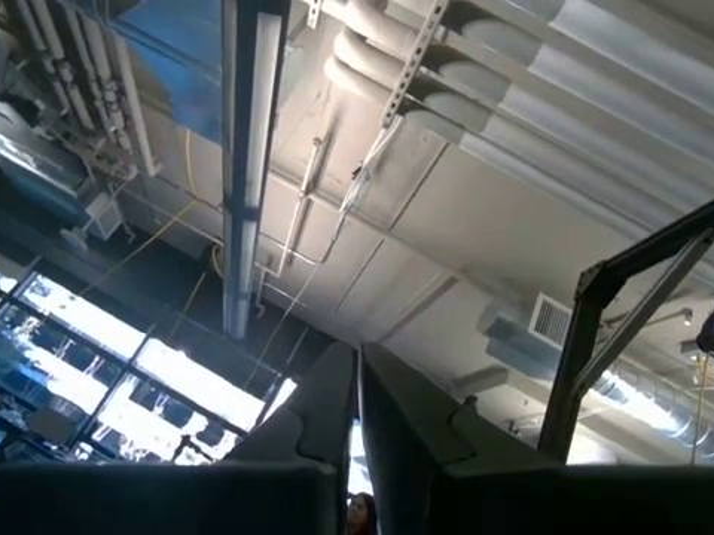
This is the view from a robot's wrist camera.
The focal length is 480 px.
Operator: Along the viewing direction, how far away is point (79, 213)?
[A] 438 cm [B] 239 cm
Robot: A
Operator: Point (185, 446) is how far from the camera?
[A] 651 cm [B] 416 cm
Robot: B
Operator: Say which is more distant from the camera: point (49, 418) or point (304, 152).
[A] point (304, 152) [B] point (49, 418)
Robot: B
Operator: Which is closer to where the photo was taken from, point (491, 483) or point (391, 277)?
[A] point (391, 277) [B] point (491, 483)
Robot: B
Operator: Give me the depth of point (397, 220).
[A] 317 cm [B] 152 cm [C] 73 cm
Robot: A
